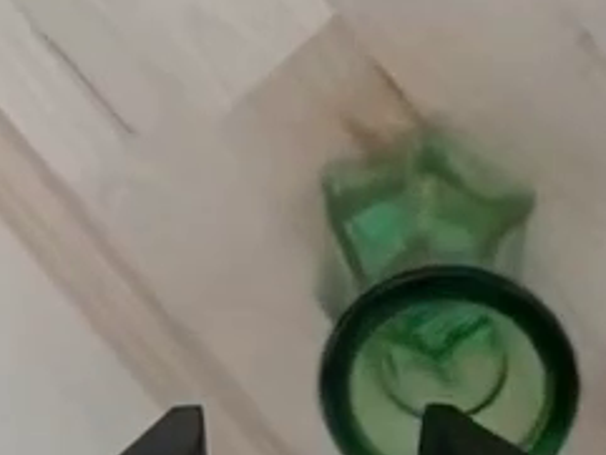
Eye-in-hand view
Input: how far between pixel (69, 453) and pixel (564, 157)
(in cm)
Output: 18.6 cm
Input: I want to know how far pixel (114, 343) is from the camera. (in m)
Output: 0.263 m
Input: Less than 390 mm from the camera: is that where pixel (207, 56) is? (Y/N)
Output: Y
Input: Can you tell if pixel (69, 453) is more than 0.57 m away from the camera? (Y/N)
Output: N
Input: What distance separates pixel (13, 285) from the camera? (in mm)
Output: 264 mm
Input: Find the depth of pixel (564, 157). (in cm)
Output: 23.4 cm
